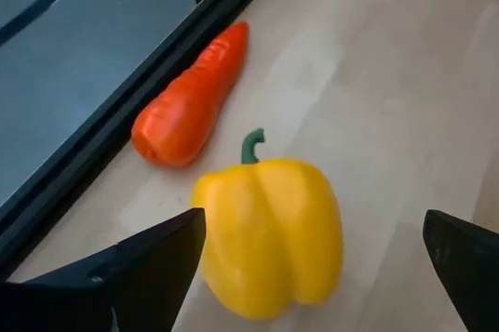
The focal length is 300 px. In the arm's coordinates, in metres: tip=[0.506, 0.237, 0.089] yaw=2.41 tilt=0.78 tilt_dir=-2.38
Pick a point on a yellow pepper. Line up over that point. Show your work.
Yellow pepper: at (268, 232)
Going straight down, the gripper lands at: (308, 238)
Error right in the picture ≈ -0.018 m
Error up in the picture ≈ 0.002 m
Picture right, in the arm's axes = (cos(yaw), sin(yaw)) = (cos(2.41), sin(2.41)) = (-0.744, 0.668)
Picture up, in the arm's axes = (-sin(yaw), cos(yaw)) = (-0.668, -0.744)
Move = error right · picture right + error up · picture up = -0.018 · (-0.744, 0.668) + 0.002 · (-0.668, -0.744) = (0.012, -0.014) m
Goal = tip + move = (0.506, 0.237) + (0.012, -0.014) = (0.518, 0.223) m
Distance to move = √(0.012² + (-0.014)²) = 0.018 m
Already lined up (within 0.02 m)? 0.018 < 0.02, so yes
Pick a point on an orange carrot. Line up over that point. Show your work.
Orange carrot: at (190, 102)
Going straight down, the gripper lands at: (308, 238)
Error right in the picture ≈ -0.070 m
Error up in the picture ≈ 0.089 m
Picture right, in the arm's axes = (cos(yaw), sin(yaw)) = (cos(2.41), sin(2.41)) = (-0.744, 0.668)
Picture up, in the arm's axes = (-sin(yaw), cos(yaw)) = (-0.668, -0.744)
Move = error right · picture right + error up · picture up = -0.070 · (-0.744, 0.668) + 0.089 · (-0.668, -0.744) = (-0.007, -0.113) m
Goal = tip + move = (0.506, 0.237) + (-0.007, -0.113) = (0.499, 0.124) m
Distance to move = √((-0.007)² + (-0.113)²) = 0.113 m
Already lined up (within 0.02 m)? 0.113 ≥ 0.02, so no
